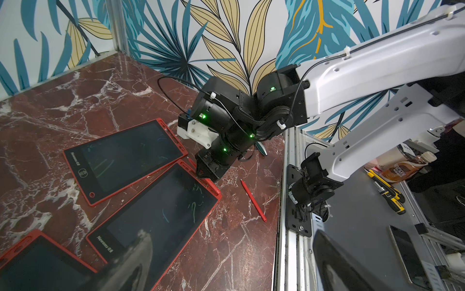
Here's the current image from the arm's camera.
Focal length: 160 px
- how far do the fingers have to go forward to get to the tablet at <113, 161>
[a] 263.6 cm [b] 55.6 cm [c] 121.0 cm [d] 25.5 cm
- [d] 25.5 cm
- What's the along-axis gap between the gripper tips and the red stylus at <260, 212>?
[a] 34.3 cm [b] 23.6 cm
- [b] 23.6 cm
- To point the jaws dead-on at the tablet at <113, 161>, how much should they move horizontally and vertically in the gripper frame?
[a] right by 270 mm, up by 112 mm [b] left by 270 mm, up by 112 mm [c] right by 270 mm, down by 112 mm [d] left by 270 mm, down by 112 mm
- [d] left by 270 mm, down by 112 mm
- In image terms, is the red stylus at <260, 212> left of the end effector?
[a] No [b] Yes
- [a] No
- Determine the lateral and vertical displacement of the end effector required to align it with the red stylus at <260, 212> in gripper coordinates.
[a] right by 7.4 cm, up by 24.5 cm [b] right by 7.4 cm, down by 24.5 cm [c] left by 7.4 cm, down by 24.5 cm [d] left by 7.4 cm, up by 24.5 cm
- [b] right by 7.4 cm, down by 24.5 cm
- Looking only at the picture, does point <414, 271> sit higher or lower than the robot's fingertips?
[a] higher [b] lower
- [b] lower
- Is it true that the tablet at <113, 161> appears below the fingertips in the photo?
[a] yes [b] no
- [b] no
